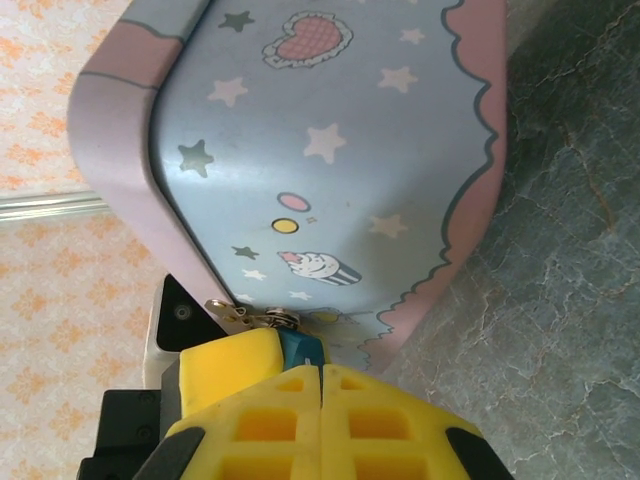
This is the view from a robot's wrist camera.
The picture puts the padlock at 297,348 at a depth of 11 cm.
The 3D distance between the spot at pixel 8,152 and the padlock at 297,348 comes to 74 cm.
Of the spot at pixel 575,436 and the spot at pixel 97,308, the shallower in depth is the spot at pixel 575,436.
